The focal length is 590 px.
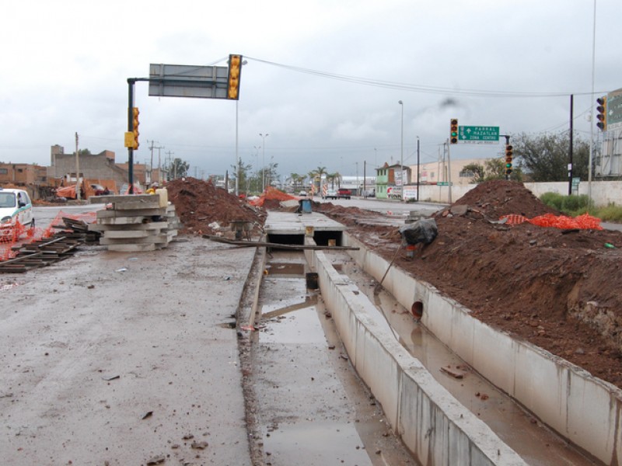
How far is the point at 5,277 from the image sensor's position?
11805 mm

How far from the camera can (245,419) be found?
5.30 m

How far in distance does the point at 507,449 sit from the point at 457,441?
0.44 metres

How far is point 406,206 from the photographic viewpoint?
55156mm

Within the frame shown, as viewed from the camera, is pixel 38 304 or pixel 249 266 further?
pixel 249 266

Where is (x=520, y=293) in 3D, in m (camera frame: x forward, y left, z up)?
(9.70, -3.44, -1.00)

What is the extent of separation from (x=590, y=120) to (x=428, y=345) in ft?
87.7

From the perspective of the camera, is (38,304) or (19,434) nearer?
(19,434)

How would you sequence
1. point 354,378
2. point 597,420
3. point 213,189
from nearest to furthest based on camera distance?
point 597,420 < point 354,378 < point 213,189

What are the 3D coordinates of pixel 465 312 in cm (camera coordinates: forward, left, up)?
(935, -244, -126)

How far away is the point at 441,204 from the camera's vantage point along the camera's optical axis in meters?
55.9

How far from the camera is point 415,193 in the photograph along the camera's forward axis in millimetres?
70500

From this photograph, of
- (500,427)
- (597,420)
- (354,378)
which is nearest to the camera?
(597,420)

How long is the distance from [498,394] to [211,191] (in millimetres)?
20413

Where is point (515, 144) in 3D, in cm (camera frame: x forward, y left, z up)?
(5347, -1849, 799)

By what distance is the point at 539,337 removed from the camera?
7871 mm

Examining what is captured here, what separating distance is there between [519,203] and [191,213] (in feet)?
39.1

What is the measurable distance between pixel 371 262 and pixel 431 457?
495 inches

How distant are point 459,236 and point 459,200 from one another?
24.7 ft

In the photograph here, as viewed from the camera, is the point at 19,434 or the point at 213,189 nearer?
the point at 19,434

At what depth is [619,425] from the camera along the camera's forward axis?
5320mm

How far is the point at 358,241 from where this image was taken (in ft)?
67.3

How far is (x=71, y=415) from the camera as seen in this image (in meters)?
5.15
